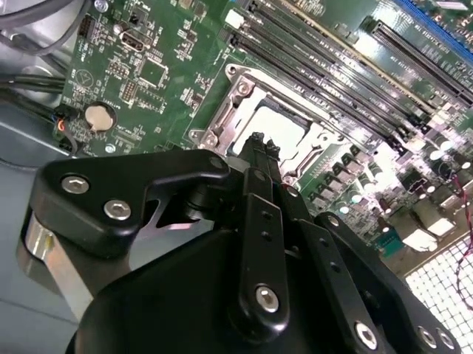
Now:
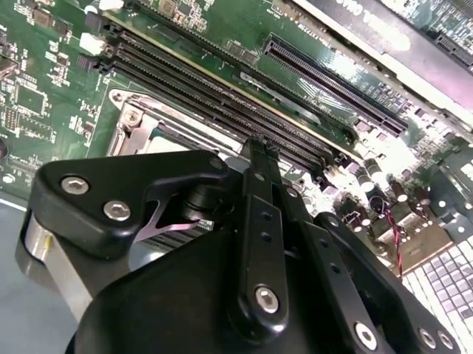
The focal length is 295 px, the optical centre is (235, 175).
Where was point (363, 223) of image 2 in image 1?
[429, 190]
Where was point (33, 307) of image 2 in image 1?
[143, 259]
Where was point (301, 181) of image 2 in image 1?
[376, 152]
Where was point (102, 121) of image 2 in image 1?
[212, 93]
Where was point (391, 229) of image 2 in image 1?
[454, 195]
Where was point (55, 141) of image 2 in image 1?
[163, 111]
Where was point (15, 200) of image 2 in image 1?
hidden
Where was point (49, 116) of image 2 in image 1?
[164, 88]
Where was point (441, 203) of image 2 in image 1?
out of view
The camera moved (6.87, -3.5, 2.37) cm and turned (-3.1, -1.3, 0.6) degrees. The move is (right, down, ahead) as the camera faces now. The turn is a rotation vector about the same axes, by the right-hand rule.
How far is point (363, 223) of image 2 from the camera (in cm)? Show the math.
Same point in image 1: (429, 190)
Lens distortion: small
Corrected for the turn = (429, 190) rotated by (3.1, 1.3, -0.6) degrees = (439, 172)
Parallax in x = 439 − 363 = 76 px
Pixels from centre = 439 − 235 = 204 px
Depth = (focal length × move right − pixels from centre × move ahead) / parallax = (295 × 6.87 − 204 × 2.37) / 76 = (2026.65 − 483.48) / 76 = 1543.17 / 76 = 20.3 cm
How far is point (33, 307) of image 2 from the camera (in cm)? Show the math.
Same point in image 1: (143, 259)
Lens distortion: small
Corrected for the turn = (143, 259) rotated by (3.1, 1.3, -0.6) degrees = (152, 242)
Parallax in x = 152 − 33 = 119 px
Pixels from centre = 152 − 235 = -83 px
Depth = (focal length × move right − pixels from centre × move ahead) / parallax = (295 × 6.87 − (-83) × 2.37) / 119 = (2026.65 − (-196.71)) / 119 = 2223.36 / 119 = 18.7 cm
